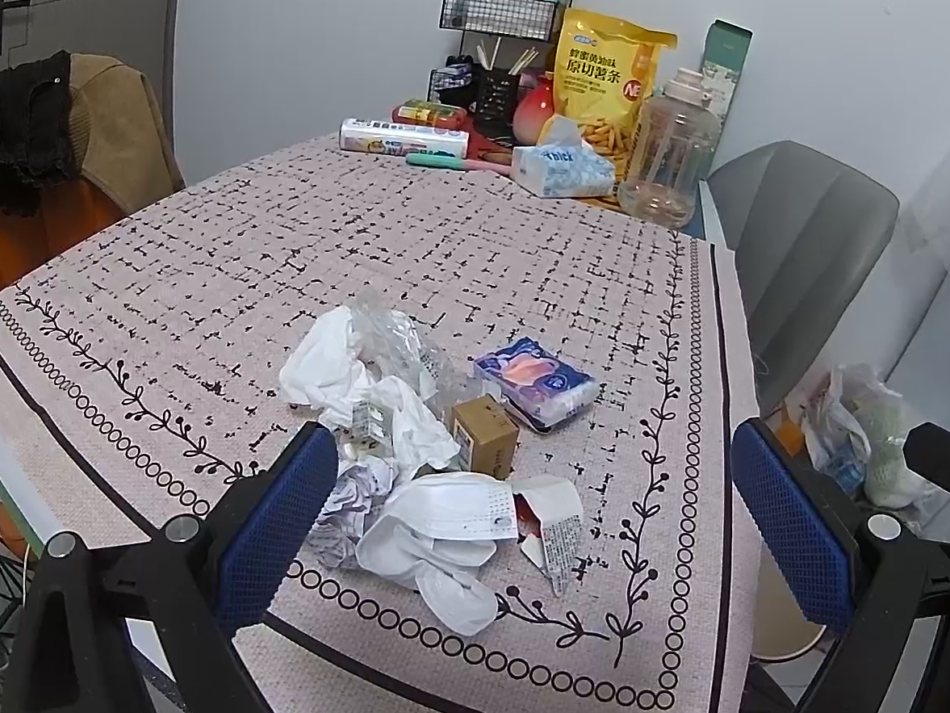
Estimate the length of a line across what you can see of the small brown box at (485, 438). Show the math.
Physical size ≈ 3.2 cm
Edge pixels: (460, 445), (517, 431)
Size in the image = sqrt((517 - 460)^2 + (445 - 431)^2) = 59 px
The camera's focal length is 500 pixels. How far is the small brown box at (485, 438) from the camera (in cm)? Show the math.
Depth = focal length * physical size / size in the image = 500 * 3.2 / 59 = 27.1 cm
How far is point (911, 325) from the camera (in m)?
1.089
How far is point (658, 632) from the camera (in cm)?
20.9
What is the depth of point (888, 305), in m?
1.090
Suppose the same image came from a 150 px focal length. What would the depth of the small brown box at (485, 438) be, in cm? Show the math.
Depth = focal length * physical size / size in the image = 150 * 3.2 / 59 = 8.1 cm
